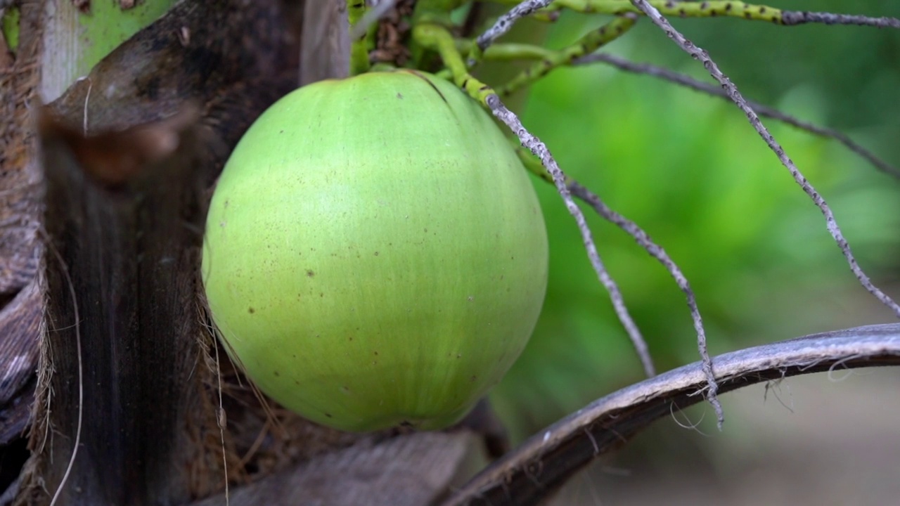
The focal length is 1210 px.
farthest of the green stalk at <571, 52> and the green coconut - The green stalk.
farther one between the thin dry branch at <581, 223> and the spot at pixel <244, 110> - The spot at pixel <244, 110>.
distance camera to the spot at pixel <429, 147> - 67.3 cm.
